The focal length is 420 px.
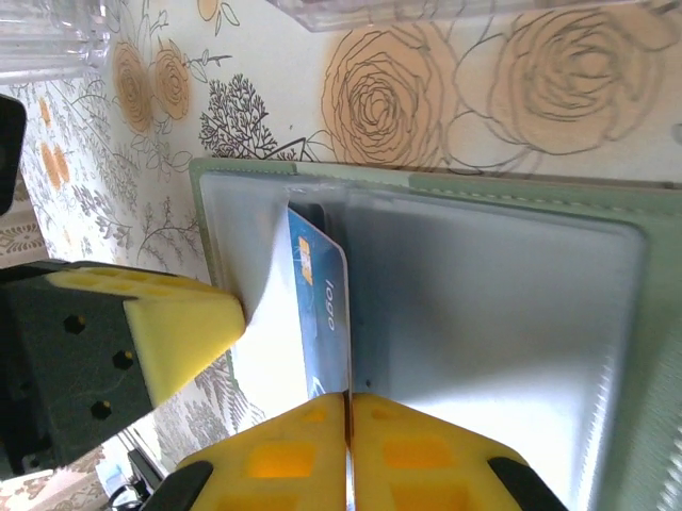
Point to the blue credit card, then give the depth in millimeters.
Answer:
(318, 319), 119 millimeters

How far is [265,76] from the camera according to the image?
0.404 ft

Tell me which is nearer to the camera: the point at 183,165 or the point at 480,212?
the point at 480,212

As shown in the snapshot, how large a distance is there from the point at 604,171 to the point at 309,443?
0.223 ft

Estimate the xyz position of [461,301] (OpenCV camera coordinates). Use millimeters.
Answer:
(27, 11, 97)

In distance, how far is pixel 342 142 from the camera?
0.110 metres

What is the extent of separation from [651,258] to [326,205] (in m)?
0.077

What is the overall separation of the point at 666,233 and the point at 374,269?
64 mm

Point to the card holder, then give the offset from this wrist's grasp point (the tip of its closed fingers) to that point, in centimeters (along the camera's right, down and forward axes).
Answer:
(512, 192), offset (3.2, -4.8, -1.1)

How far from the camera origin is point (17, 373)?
12.6 centimetres

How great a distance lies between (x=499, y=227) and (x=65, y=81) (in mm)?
282

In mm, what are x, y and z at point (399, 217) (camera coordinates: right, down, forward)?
(13, -9, 102)

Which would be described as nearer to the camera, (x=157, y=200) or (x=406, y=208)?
(x=406, y=208)

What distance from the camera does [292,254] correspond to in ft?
0.412

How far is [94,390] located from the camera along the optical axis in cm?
12.6

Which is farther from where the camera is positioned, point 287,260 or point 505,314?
point 287,260

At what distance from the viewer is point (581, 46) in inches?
2.64

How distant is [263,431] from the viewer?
72 millimetres

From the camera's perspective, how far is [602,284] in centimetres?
7.6
